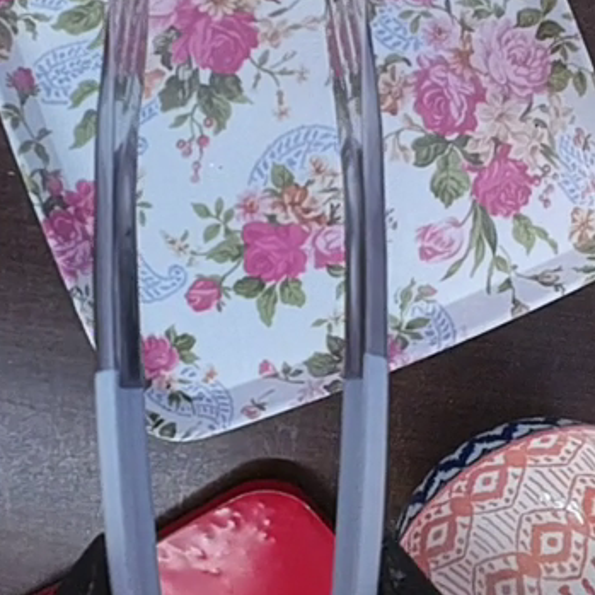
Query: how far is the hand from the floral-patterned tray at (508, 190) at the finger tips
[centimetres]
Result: Around 17.0 centimetres to the floral-patterned tray at (508, 190).
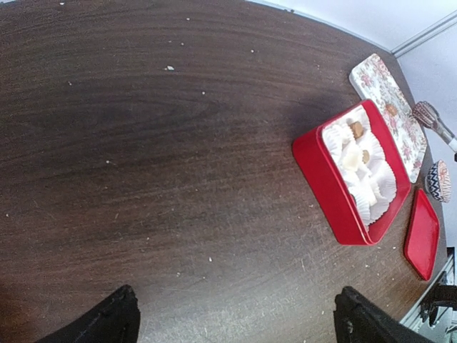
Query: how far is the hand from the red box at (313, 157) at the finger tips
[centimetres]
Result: Around 24.2 centimetres to the red box at (313, 157).
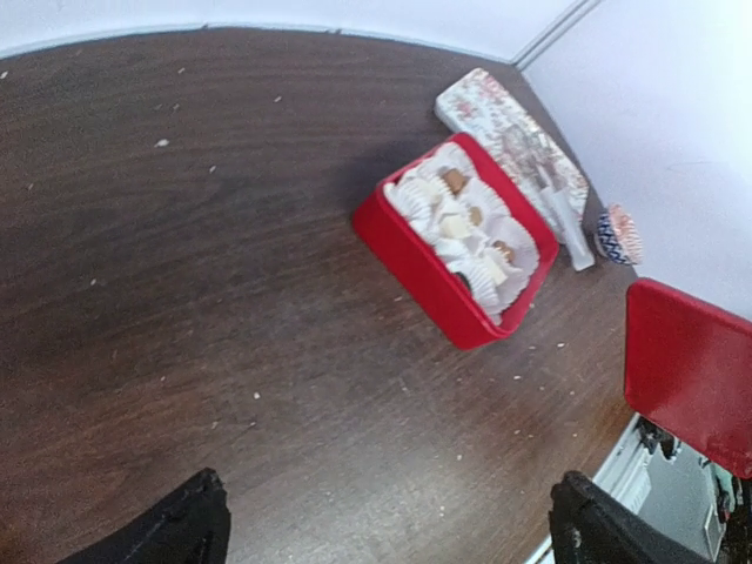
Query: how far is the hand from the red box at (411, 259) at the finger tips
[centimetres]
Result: Around 27.1 centimetres to the red box at (411, 259).
